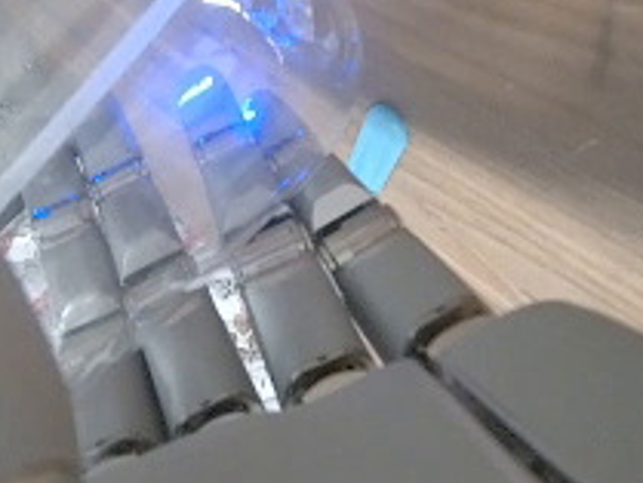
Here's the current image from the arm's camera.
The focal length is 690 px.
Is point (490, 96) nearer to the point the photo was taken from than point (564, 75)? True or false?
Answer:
False
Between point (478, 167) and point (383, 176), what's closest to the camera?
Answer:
Point (478, 167)
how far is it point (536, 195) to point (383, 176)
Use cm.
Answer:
About 6.4 cm
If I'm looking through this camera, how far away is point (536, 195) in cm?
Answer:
About 17.6 cm
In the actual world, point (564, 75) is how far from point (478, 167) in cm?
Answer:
About 4.9 cm
